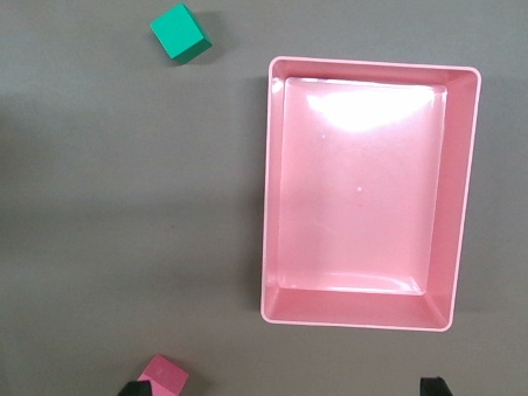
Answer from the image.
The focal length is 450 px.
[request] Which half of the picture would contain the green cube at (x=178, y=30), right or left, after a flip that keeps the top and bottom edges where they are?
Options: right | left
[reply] right
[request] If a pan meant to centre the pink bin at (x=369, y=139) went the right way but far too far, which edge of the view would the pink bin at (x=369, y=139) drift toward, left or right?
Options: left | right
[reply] left
